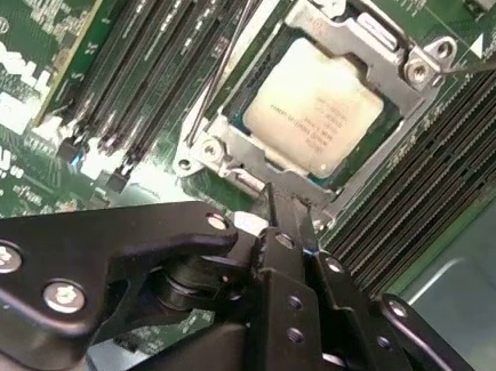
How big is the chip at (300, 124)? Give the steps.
Actual size: about 4.6 cm
Opposite edges: (273, 161), (349, 62)
Size in pixels = sqrt((349 - 273)^2 + (161 - 62)^2) = 125 px
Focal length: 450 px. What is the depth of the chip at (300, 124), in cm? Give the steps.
Depth = focal length * actual size / size in pixels = 450 * 4.6 / 125 = 16.6 cm
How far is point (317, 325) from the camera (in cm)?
9.0
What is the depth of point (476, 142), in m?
0.188
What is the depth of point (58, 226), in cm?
8.3
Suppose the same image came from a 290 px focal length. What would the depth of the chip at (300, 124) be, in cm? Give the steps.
Depth = focal length * actual size / size in pixels = 290 * 4.6 / 125 = 10.7 cm
